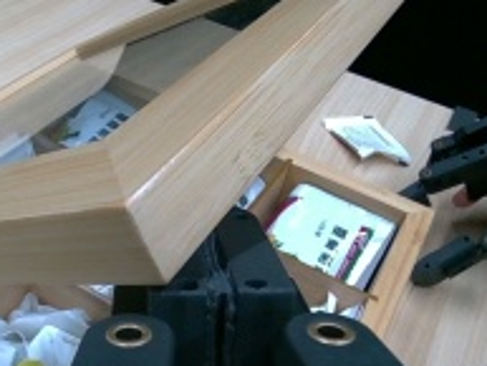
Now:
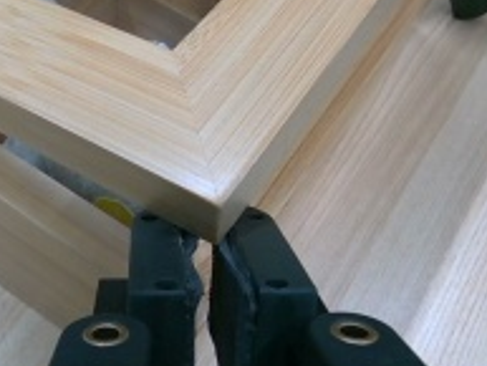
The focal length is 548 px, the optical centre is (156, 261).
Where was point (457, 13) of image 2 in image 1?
[417, 282]
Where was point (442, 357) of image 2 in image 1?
out of view
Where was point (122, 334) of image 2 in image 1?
on the gripper
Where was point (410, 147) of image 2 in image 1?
out of view
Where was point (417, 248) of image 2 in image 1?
out of view
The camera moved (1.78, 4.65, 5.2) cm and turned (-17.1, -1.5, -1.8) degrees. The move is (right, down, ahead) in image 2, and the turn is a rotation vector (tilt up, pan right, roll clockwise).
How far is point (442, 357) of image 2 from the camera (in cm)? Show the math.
In image 1: out of view, so can't triangulate
Estimated depth ≈ 20.0 cm
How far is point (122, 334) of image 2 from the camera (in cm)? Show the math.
In image 1: it moves with the camera, so can't triangulate
Estimated depth ≈ 7.6 cm
